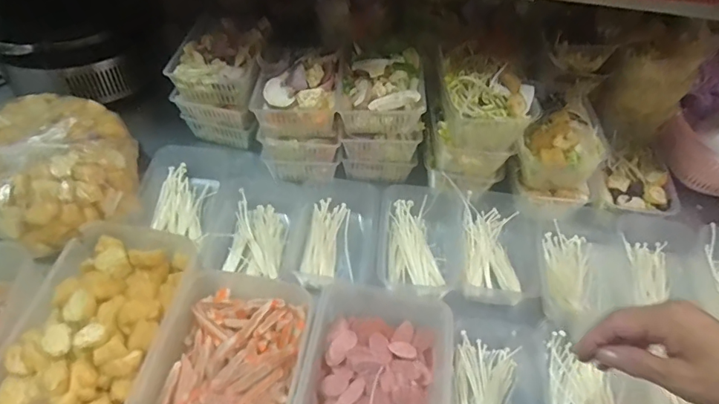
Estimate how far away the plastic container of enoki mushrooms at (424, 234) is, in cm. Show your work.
Edges: (419, 186), (419, 295)
Physical size: about 15.0 cm
Size in the image = 295 - 186 = 109 px
Focal length: about 490 px
Depth = focal length * physical size / size in the image = 490 * 15.0 / 109 = 67.4 cm
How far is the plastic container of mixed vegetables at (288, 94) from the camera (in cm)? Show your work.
Edges: (250, 98), (335, 98)
Physical size: about 11.9 cm
Size in the image = 335 - 250 = 85 px
Depth = focal length * physical size / size in the image = 490 * 11.9 / 85 = 68.6 cm
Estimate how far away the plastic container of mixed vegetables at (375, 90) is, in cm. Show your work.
Edges: (335, 95), (425, 95)
Physical size: about 12.4 cm
Size in the image = 425 - 335 = 90 px
Depth = focal length * physical size / size in the image = 490 * 12.4 / 90 = 67.5 cm
